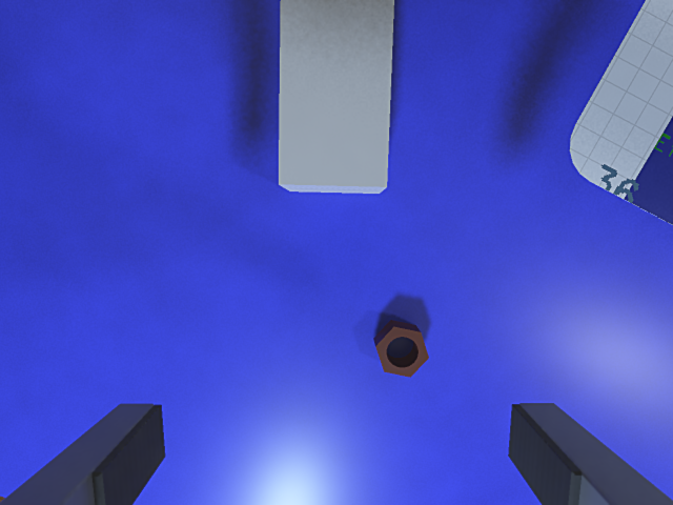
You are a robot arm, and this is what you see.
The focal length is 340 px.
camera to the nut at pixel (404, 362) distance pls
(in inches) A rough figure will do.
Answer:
About 6in
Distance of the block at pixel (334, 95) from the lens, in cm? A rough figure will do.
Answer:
About 11cm
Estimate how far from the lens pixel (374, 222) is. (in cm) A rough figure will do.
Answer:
About 14cm
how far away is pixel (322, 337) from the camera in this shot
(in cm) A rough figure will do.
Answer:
About 15cm
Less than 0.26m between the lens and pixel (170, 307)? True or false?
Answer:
True
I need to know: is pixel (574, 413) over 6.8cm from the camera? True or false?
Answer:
True
